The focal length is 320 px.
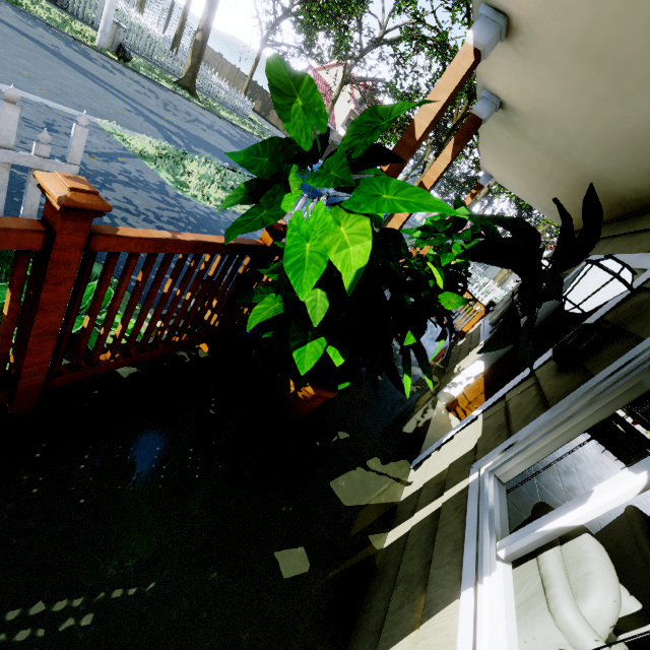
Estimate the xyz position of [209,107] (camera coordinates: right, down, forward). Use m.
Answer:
(-5.68, -10.73, 16.00)

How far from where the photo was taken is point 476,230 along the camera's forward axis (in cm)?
375

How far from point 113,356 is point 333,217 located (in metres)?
1.32

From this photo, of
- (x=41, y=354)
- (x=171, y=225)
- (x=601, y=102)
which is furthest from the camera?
(x=171, y=225)

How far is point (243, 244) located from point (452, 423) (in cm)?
328

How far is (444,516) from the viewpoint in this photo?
168 centimetres

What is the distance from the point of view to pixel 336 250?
1128 millimetres

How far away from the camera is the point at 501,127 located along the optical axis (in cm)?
370

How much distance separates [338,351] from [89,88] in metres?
9.72

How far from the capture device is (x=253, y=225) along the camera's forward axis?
123 cm

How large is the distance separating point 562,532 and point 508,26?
2.88 m

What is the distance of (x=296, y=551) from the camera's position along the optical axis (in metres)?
1.66

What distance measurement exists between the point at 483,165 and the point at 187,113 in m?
11.2

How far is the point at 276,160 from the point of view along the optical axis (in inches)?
50.5

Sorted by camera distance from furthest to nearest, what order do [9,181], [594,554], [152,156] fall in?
[152,156] > [9,181] > [594,554]

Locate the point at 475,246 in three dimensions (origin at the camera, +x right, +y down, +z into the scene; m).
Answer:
(0.64, -0.34, 1.39)

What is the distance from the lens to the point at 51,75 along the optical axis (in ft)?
21.7

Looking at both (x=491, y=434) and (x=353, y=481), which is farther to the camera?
(x=353, y=481)

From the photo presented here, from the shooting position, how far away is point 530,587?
160 centimetres

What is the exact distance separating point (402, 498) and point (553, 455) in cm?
410

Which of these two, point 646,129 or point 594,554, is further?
point 646,129

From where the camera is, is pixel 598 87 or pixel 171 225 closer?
pixel 598 87

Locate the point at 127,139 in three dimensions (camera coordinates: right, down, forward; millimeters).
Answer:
(-3844, -3607, 6324)
